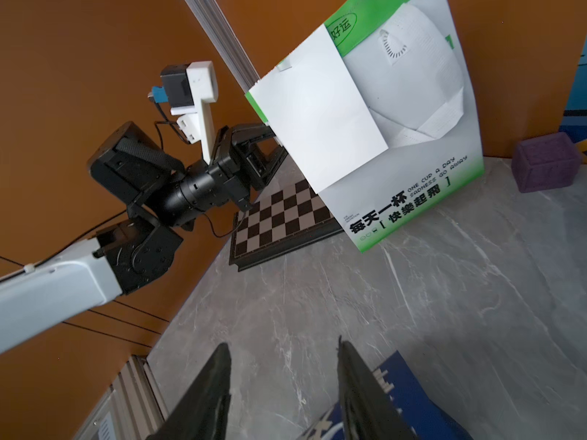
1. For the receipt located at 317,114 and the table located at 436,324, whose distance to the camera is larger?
table
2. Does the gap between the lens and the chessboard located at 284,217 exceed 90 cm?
No.
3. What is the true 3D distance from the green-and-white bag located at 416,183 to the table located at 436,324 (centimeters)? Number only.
20.0
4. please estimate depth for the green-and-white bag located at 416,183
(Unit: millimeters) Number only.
308
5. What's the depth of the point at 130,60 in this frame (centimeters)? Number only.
48.8
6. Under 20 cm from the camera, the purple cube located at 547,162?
No.
